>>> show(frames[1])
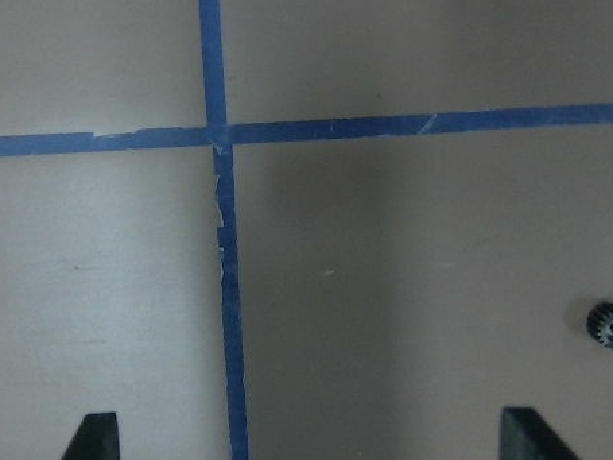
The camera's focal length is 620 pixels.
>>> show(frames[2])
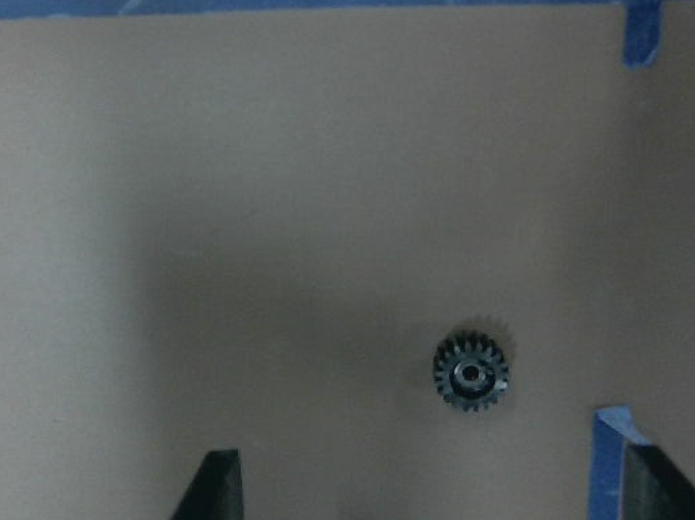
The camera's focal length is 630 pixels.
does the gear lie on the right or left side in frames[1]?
Right

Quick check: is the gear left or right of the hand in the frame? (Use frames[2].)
Right

